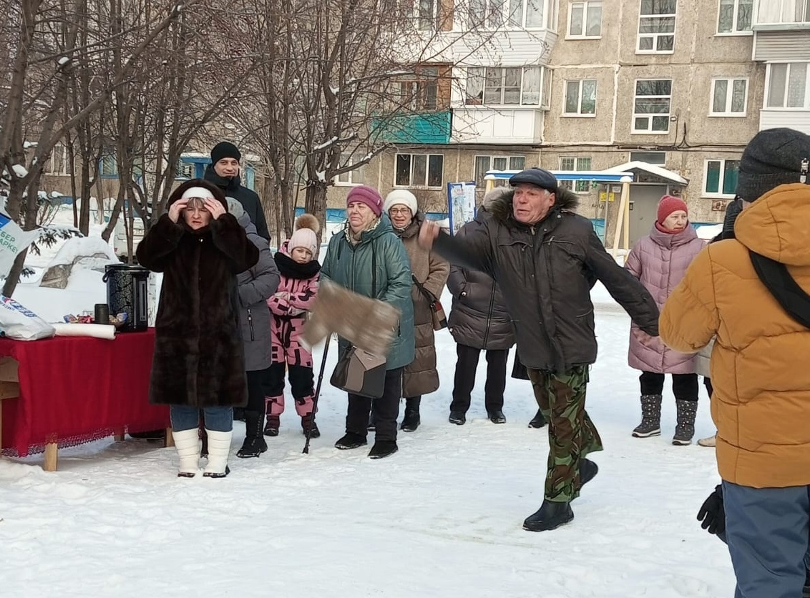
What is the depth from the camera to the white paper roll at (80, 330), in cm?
530.5
